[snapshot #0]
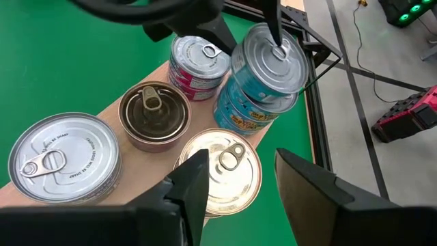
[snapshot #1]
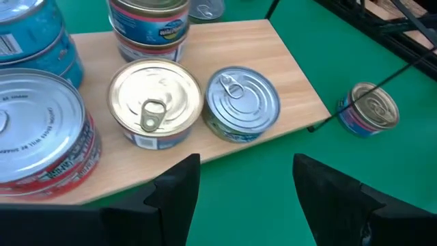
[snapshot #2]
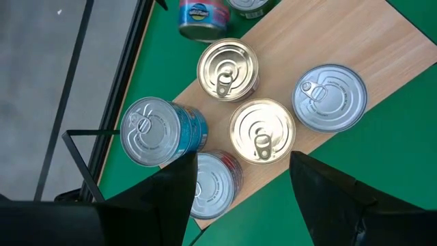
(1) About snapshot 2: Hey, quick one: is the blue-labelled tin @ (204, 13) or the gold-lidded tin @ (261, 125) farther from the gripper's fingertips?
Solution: the blue-labelled tin
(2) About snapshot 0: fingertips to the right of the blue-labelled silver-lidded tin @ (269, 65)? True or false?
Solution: false
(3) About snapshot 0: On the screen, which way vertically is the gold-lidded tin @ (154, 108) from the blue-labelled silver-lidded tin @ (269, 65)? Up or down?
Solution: down
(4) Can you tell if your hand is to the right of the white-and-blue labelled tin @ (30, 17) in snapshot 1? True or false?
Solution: true
